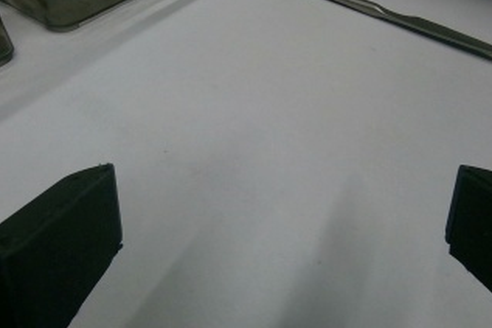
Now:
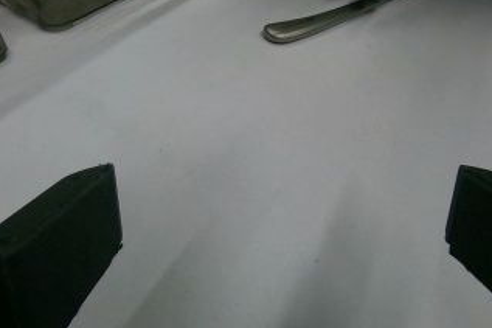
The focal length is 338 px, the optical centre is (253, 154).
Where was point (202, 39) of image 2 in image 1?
[206, 41]
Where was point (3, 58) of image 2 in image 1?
[10, 58]
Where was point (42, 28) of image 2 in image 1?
[49, 29]
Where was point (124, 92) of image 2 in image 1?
[129, 93]
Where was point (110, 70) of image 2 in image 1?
[115, 71]
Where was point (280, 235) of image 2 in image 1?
[282, 236]
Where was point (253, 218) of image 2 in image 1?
[256, 219]
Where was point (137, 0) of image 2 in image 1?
[142, 2]
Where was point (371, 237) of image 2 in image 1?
[373, 239]
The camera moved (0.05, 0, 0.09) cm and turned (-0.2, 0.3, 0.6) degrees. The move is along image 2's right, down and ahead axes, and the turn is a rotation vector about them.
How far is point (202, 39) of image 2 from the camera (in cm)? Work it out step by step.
Same point in image 1: (206, 41)
Lens distortion: small
Corrected for the turn = (206, 41) rotated by (0.2, -0.3, -0.6) degrees = (203, 40)
Parallax in x = 203 - 202 = 1 px, too small to triangulate
Estimated depth: about 20.8 cm
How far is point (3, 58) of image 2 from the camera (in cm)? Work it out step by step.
Same point in image 1: (10, 58)
Lens distortion: small
Corrected for the turn = (10, 58) rotated by (0.2, -0.3, -0.6) degrees = (6, 59)
Parallax in x = 6 - 3 = 3 px, too small to triangulate
Estimated depth: about 17.2 cm
